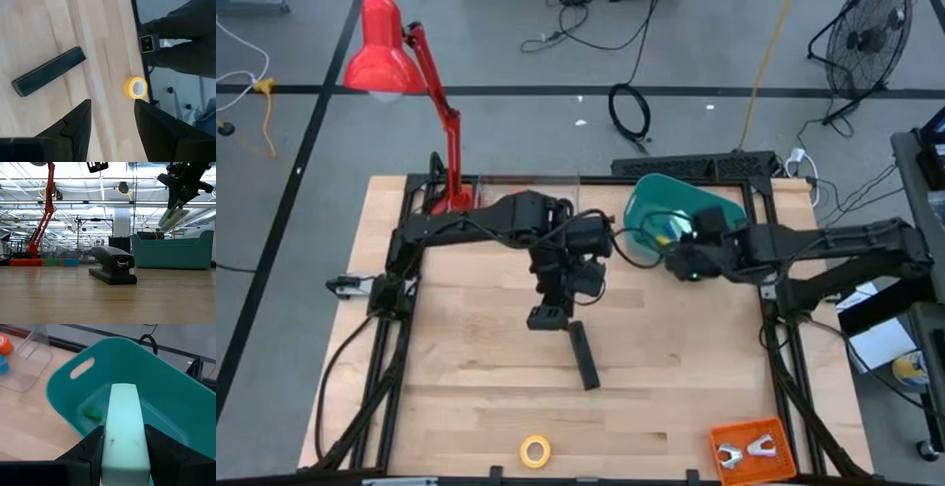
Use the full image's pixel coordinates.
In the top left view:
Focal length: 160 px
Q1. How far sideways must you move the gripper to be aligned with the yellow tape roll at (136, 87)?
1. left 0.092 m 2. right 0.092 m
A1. 2

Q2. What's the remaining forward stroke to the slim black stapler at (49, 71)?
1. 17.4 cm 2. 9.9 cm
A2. 1

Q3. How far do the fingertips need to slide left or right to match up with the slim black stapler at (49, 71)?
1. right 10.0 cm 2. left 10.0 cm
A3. 2

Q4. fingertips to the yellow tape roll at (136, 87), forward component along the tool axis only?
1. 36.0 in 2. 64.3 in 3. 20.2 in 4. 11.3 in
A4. 4

